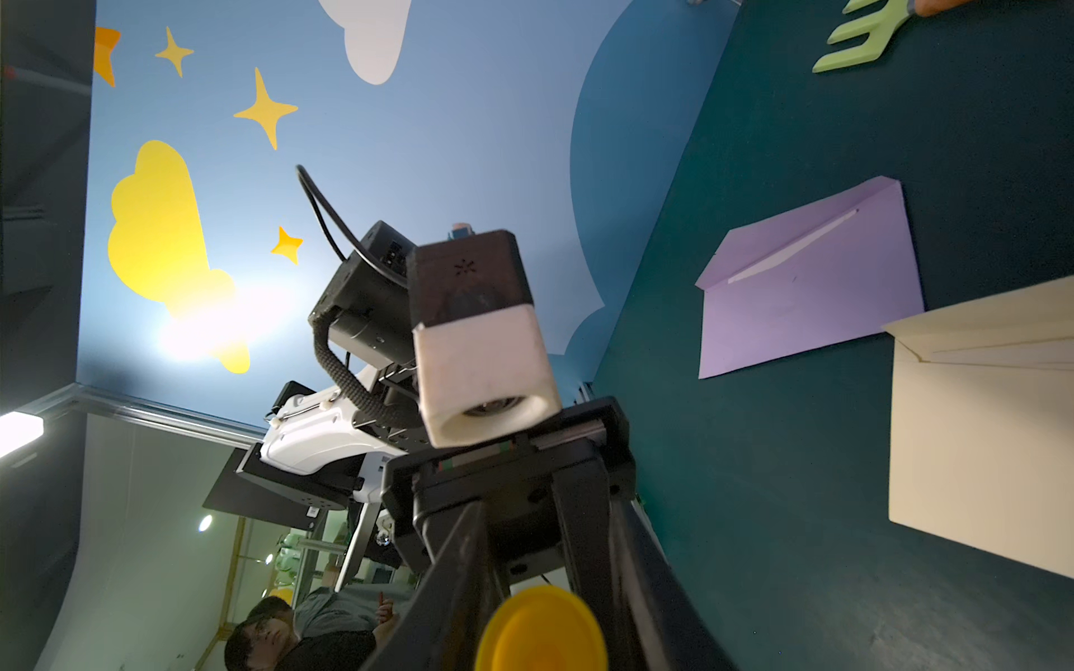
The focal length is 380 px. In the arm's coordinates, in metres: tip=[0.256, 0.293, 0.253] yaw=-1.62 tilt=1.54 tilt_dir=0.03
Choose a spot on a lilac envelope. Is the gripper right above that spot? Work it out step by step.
Lilac envelope: pixel (807, 278)
Spot straight below the gripper: right of the image
Error right in the image ≈ 0.038 m (as if seen from straight overhead; perspective puts the point's pixel left of the landing spot)
Error up in the image ≈ 0.253 m
Image right, in the arm's axes = (cos(yaw), sin(yaw)) = (cos(-1.62), sin(-1.62)) = (-0.049, -0.999)
Image up, in the arm's axes = (-sin(yaw), cos(yaw)) = (0.999, -0.049)
Move = error right × image right + error up × image up = 0.038 × (-0.049, -0.999) + 0.253 × (0.999, -0.049) = (0.251, -0.050) m
New position = tip + move = (0.256, 0.293) + (0.251, -0.050) = (0.507, 0.243) m
Distance to move = √(0.251² + (-0.050)²) = 0.256 m
Lined up (within 0.02 m)? 0.256 ≥ 0.02, so no
